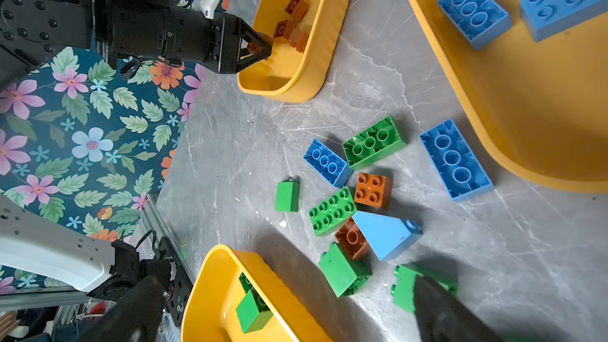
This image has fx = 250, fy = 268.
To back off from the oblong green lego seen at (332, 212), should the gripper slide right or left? left
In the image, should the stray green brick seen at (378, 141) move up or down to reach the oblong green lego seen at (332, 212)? down
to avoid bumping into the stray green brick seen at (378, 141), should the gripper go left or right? left
